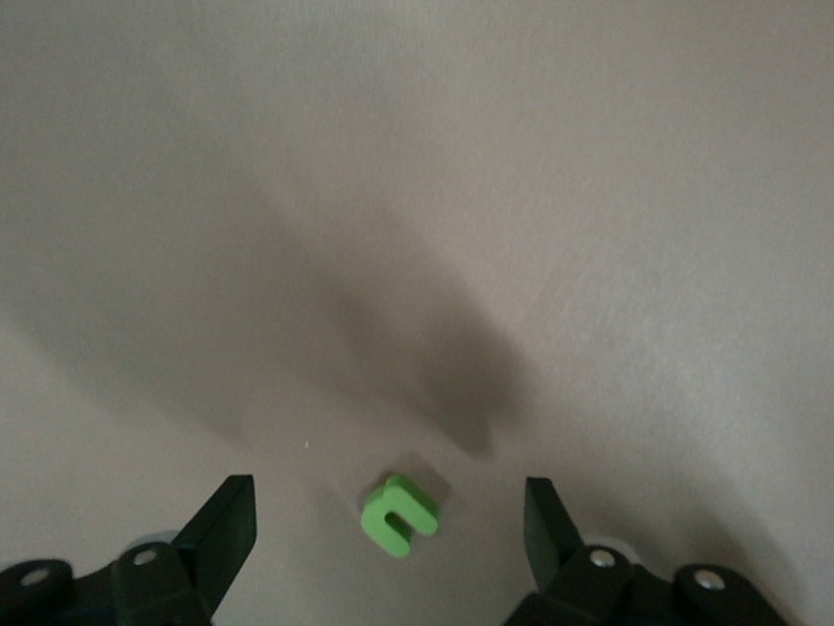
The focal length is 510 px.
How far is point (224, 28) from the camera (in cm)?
15.1
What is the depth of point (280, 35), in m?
0.151
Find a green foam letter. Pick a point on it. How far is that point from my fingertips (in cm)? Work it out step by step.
Where the fingertips would meet: pixel (389, 509), depth ~ 16.4 cm
Green foam letter: pixel (398, 513), depth ~ 18.1 cm
Forward = object depth - fingertip depth = 18.1 - 16.4 = 1.7 cm
Right of the fingertips ~ 0.2 cm
Down from the fingertips ~ 0.8 cm
Total distance = sqrt(forward**2 + right**2 + down**2) = sqrt(1.7**2 + 0.2**2 + 0.8**2) = 1.9 cm
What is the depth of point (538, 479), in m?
0.147
